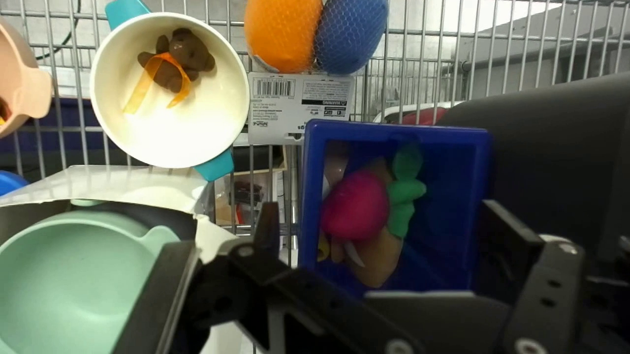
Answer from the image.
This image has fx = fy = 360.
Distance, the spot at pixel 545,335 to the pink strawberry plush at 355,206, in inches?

9.7 inches

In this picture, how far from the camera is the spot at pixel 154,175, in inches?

12.2 inches

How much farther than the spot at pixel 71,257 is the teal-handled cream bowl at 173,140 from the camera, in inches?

3.5 inches

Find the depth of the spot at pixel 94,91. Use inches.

11.1 inches

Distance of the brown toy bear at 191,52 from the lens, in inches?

12.3 inches

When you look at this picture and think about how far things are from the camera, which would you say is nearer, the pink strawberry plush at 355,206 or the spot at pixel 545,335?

the spot at pixel 545,335

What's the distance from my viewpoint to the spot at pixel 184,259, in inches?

4.2 inches

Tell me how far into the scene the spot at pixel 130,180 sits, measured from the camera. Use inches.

11.4 inches

